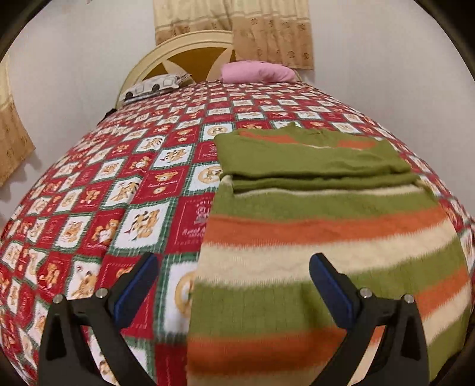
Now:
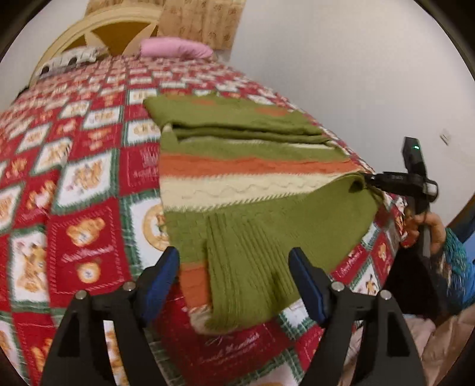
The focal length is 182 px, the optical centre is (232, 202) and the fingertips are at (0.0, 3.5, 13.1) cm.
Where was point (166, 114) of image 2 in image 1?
[229, 161]
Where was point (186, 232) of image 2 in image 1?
[209, 308]
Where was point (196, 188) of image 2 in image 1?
[235, 261]
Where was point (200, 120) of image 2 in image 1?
[264, 169]
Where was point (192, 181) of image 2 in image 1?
[233, 251]
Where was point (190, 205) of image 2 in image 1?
[223, 280]
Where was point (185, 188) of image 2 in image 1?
[223, 259]
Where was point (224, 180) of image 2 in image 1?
[271, 252]
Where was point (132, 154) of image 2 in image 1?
[188, 206]
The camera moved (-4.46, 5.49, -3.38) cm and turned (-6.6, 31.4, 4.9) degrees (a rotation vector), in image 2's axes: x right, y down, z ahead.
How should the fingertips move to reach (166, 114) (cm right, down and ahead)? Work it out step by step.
In image 1: (229, 161)
Lens distortion: too large to triangulate
Estimated depth ≈ 26.6 cm
Right of the camera ≈ -11.2 cm
Down from the camera ≈ -14.8 cm
Offset = (right, down, depth) - fingertips = (-11.2, -14.8, 26.6) - (0.0, 3.5, 13.1) = (-11.2, -18.3, 13.5) cm
Between the fingers? no
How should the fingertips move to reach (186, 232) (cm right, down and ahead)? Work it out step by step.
In image 1: (209, 308)
Lens distortion: significant, but it mostly cancels in the depth
With the camera's turn undone = (209, 308) rotated by (6.6, -31.4, -4.9) degrees = (104, 309)
Disparity in x = 104 - 186 = -82 px
Pixels from centre = 104 - 232 = -128 px
Depth = (focal length · move right - pixels from centre · move ahead) / disparity = (182 · (-4.46) - (-128) · (-3.38)) / (-82) = (-811.72 - 432.64) / (-82) = -1244.36 / (-82) = 15.2 cm
Right of the camera ≈ -4.0 cm
Down from the camera ≈ 2.6 cm
Offset = (right, down, depth) - fingertips = (-4.0, 2.6, 15.2) - (0.0, 3.5, 13.1) = (-4.0, -0.9, 2.1) cm
Between the fingers? no
